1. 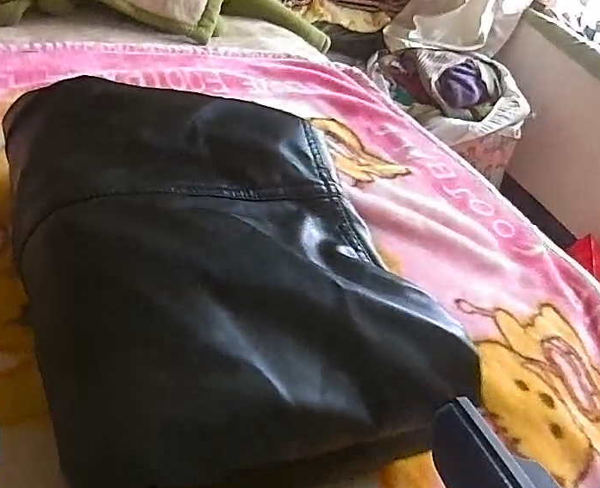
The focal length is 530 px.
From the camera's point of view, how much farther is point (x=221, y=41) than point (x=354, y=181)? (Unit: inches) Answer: That's about 13 inches.
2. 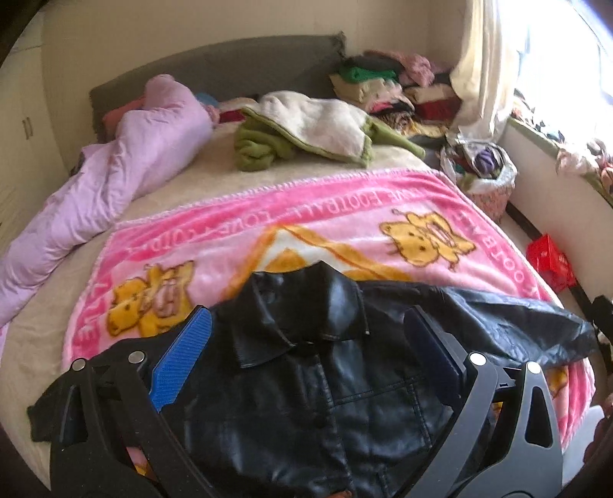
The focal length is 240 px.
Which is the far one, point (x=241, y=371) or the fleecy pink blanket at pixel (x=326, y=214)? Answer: the fleecy pink blanket at pixel (x=326, y=214)
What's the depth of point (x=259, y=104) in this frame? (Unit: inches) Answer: 29 inches.
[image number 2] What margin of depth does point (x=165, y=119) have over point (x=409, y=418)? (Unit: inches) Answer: My estimate is 18 inches.
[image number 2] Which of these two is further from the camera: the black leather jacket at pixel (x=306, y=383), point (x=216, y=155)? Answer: That's point (x=216, y=155).
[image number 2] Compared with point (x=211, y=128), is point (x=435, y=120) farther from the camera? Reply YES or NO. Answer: YES
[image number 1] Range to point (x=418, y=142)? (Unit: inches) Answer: I'd estimate 29 inches.
